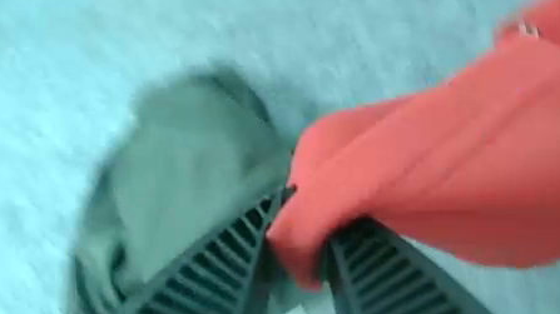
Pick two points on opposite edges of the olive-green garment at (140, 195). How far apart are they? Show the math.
Real size ≈ 13.9 cm
Opposite edges: (73, 247), (261, 103)
Size in pixels = √((261 − 73)² + (247 − 103)²) = 237 px
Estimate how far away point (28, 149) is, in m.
0.419
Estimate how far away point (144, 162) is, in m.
0.291
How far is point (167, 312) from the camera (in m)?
0.089
